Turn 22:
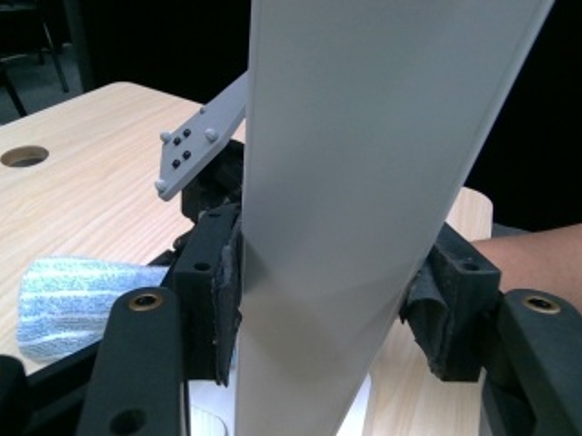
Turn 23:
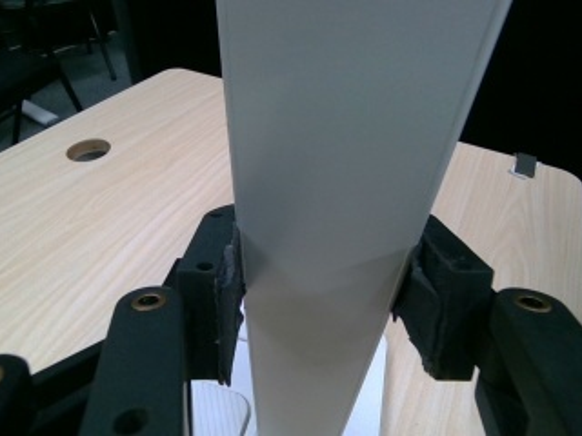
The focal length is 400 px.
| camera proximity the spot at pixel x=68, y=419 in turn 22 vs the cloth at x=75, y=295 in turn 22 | spot at pixel x=68, y=419 in turn 22 |
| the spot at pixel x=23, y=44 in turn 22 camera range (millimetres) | 2008 |
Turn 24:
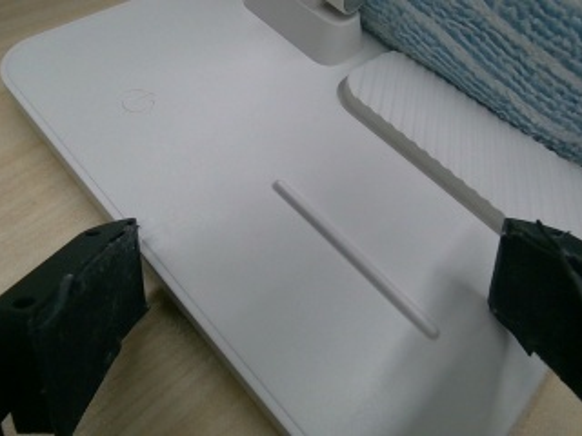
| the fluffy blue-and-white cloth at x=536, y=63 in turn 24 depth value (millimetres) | 120 |
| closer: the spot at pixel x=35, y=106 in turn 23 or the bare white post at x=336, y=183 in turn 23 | bare white post at x=336, y=183 in turn 23 |
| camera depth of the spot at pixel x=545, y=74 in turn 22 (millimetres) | 837 |
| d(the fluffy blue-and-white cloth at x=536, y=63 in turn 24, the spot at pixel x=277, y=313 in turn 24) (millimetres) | 107 |
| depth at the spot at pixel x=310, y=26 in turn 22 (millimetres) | 60 |
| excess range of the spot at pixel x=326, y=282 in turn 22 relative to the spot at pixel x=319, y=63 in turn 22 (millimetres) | 27 |
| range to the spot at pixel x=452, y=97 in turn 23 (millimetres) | 64 |
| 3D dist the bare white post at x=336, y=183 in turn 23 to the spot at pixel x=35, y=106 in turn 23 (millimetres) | 2093 |
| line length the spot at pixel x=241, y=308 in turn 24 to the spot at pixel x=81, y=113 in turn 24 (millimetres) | 75 |
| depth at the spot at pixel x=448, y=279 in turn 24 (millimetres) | 104 |
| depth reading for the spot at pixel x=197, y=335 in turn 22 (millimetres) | 74 |
